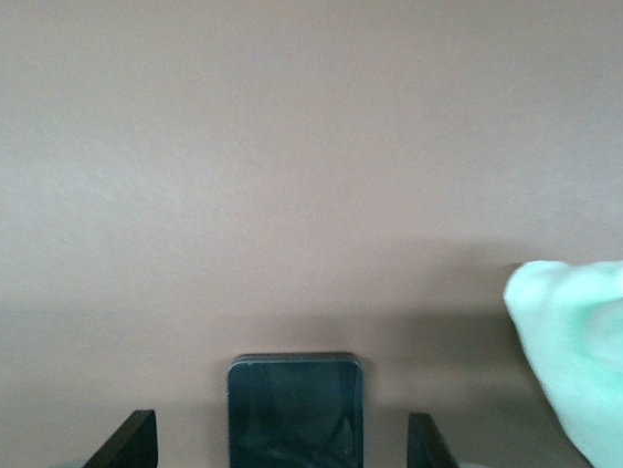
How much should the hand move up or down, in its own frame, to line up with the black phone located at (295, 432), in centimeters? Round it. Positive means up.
-3
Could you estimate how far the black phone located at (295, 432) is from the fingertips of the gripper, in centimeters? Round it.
7
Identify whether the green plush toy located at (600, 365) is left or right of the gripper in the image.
right
